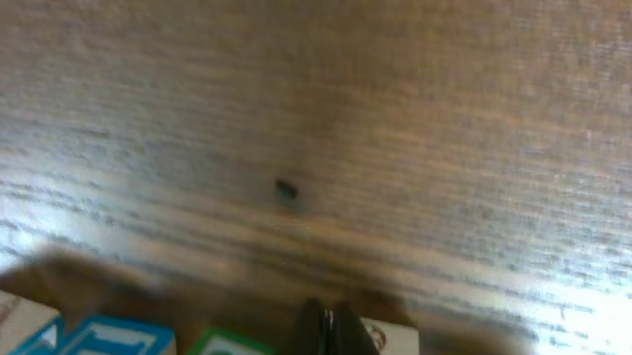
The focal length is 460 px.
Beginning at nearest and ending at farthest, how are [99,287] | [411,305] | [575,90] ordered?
[575,90]
[411,305]
[99,287]

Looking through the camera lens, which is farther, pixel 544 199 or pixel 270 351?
pixel 270 351

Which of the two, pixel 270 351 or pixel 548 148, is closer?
pixel 548 148

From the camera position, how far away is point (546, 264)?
0.361 ft

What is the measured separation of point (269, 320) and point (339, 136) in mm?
58

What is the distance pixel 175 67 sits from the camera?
11.5 cm

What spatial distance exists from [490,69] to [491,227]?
0.125ft

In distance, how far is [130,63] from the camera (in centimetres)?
11.7

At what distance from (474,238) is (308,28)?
65 mm

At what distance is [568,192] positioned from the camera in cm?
10.4

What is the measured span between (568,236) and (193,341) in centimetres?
10.8

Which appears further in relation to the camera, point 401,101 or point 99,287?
point 99,287

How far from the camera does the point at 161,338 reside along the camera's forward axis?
0.136 m

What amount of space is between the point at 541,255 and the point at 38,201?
14.1 centimetres

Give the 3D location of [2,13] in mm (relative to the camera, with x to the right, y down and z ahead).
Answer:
(-85, -44, 121)

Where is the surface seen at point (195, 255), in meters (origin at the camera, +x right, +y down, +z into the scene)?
(-0.034, 0.022, 0.131)

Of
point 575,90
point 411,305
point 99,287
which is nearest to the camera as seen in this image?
point 575,90

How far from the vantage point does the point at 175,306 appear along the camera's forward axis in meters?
0.138

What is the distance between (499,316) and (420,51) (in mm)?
70

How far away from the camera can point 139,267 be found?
0.447 feet

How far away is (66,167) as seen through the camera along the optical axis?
0.131m

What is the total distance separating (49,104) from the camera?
0.126 metres

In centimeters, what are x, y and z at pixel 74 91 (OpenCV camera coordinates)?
(-6.6, -2.4, 12.3)
